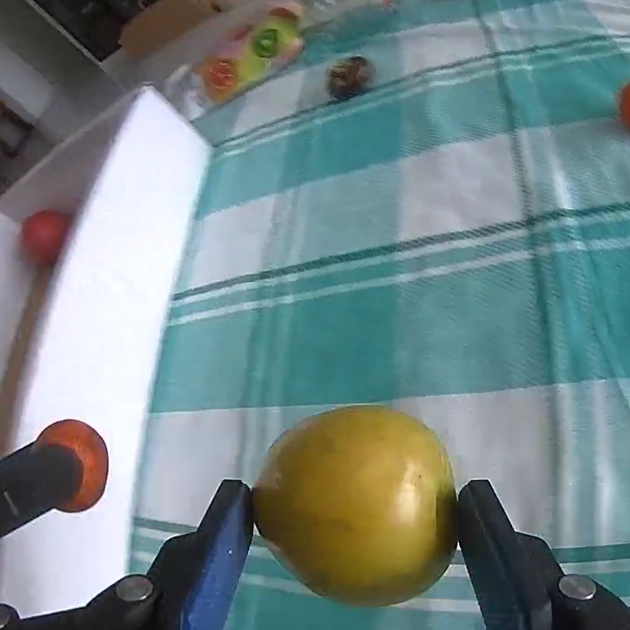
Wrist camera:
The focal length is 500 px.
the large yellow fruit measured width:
1.8 inches
